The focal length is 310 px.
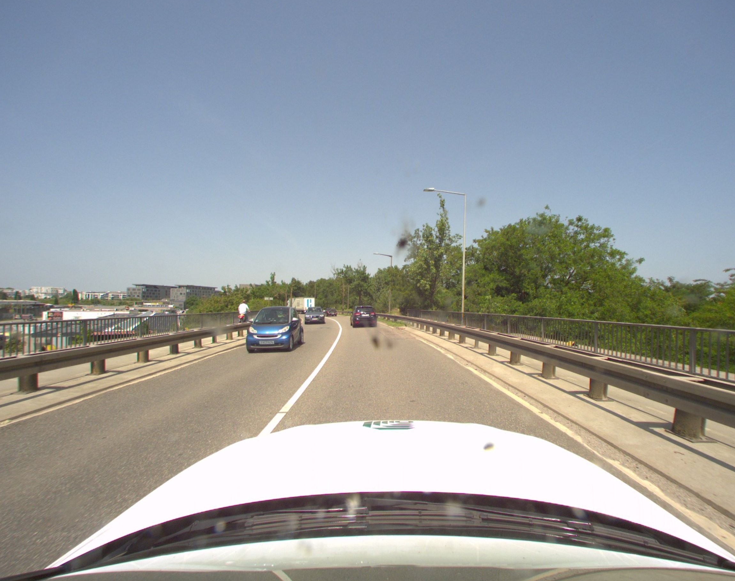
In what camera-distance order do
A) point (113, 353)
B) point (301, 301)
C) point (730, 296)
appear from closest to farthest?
point (113, 353) < point (730, 296) < point (301, 301)

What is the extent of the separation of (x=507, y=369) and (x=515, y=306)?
43.8ft

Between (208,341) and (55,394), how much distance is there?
293 inches

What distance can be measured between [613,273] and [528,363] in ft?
51.6

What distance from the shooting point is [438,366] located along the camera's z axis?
7.42 meters

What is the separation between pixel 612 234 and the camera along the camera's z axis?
2004cm

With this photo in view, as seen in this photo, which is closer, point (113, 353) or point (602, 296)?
point (113, 353)

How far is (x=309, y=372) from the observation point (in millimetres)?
6945

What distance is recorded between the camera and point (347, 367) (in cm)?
757

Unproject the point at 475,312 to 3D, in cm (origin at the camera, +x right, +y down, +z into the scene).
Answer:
(655, 130, 1828)

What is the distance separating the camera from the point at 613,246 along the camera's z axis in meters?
20.3

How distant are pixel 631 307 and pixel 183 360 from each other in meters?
23.1

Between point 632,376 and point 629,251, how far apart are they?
20.9 m

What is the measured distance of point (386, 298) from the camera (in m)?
54.4

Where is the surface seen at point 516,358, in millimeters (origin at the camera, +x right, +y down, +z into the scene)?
(3470, 1551, 6961)

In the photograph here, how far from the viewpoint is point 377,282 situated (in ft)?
200

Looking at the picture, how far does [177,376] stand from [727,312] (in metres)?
29.3

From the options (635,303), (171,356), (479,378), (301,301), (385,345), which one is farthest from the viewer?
(301,301)

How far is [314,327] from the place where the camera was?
75.8 feet

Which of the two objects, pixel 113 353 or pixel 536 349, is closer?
pixel 536 349

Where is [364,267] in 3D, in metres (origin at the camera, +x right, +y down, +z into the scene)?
(-0.32, -3.38, 47.68)

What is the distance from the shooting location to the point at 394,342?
41.1 ft

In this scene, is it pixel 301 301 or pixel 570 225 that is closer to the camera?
pixel 570 225
